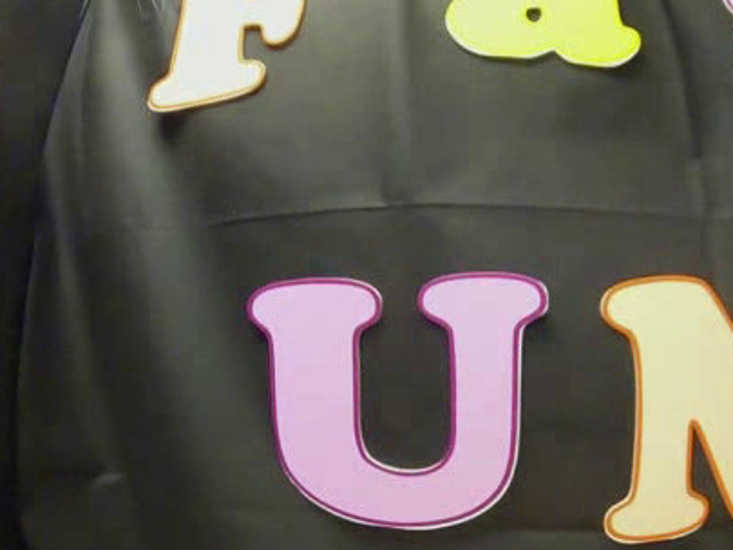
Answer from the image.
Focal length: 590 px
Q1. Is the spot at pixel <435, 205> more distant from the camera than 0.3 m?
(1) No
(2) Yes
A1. (2)

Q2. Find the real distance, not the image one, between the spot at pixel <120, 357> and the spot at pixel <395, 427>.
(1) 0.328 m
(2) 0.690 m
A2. (1)

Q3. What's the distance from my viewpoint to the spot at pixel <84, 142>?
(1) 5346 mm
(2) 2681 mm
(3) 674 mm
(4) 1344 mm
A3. (3)

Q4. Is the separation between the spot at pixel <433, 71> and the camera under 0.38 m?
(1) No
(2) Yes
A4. (1)

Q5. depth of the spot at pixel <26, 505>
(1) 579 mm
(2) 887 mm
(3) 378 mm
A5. (1)

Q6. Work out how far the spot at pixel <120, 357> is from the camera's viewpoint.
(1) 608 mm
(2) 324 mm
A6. (1)

